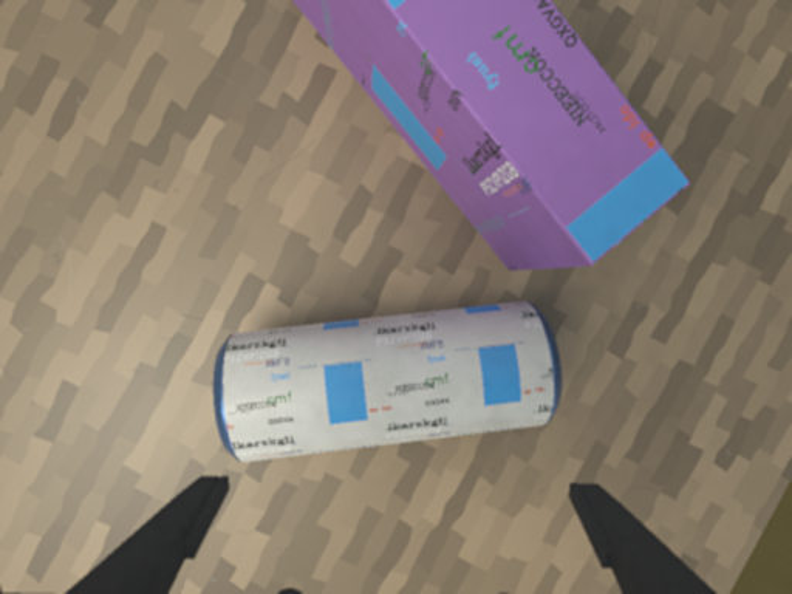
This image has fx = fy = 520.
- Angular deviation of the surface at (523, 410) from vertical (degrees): 56°
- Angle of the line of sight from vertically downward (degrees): 4°
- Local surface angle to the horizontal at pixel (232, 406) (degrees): 4°
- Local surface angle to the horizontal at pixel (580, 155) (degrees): 0°
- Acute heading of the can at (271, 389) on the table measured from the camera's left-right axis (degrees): 6°
